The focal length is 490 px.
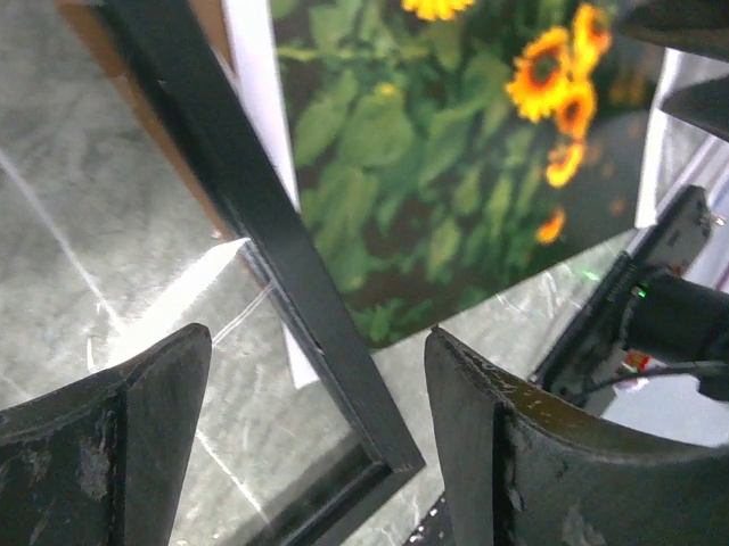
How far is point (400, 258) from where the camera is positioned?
24.7 centimetres

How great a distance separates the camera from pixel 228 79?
15.0 centimetres

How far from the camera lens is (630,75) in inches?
11.99

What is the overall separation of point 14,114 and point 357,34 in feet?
0.409

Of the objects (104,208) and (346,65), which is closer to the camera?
(104,208)

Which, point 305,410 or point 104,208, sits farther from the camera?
point 305,410

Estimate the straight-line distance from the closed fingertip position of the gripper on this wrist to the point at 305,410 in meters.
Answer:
0.112

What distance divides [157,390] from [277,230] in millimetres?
86

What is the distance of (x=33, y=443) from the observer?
0.060m

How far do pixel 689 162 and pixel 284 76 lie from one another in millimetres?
341

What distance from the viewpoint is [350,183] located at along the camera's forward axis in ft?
0.709

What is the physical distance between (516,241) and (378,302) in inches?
3.96

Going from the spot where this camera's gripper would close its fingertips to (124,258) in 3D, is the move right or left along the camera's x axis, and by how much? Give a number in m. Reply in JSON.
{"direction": "left", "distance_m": 0.072}

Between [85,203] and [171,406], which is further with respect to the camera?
[85,203]

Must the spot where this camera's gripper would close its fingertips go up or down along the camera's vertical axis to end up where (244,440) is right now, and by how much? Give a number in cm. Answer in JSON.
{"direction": "down", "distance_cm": 6.2}

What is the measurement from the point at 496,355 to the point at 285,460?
0.153m

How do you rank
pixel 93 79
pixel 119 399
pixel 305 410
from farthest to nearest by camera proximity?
pixel 305 410 → pixel 93 79 → pixel 119 399

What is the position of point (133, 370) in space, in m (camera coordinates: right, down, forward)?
(-0.048, 0.020, 0.099)

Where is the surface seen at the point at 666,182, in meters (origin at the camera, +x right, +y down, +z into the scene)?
(0.224, -0.067, 0.376)

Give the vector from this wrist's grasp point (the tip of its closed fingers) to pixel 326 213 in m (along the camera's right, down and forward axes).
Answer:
(-0.002, -0.044, 0.066)

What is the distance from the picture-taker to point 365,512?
265 mm

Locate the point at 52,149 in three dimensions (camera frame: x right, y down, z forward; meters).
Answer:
(-0.099, -0.039, 0.150)

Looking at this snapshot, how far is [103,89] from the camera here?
15.2 cm

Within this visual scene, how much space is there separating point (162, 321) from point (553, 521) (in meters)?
0.163

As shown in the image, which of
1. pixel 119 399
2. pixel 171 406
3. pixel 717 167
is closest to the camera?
pixel 119 399

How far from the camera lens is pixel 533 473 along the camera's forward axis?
0.069 meters

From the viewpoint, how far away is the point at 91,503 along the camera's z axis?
75 millimetres
